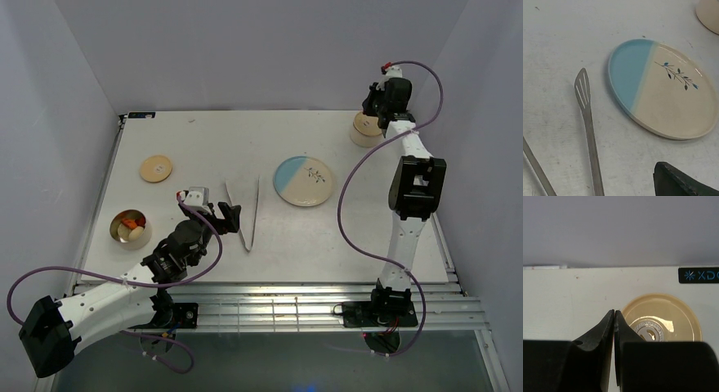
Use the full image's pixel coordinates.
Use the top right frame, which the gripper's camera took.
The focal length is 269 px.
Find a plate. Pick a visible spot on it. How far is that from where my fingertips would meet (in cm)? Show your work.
Where the fingertips would meet: at (579, 167), depth ≈ 14.9 cm
Plate: at (665, 90), depth ≈ 45.0 cm
Forward = object depth - fingertip depth = 45.0 - 14.9 = 30.1 cm
Right of the fingertips ≈ 13.5 cm
Down from the fingertips ≈ -9.5 cm
Straight-line distance = √(forward² + right² + down²) = √(30.1² + 13.5² + (-9.5)²) = 34.3 cm
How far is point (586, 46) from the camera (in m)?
0.45
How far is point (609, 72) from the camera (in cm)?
42.3
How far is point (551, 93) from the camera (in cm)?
38.4
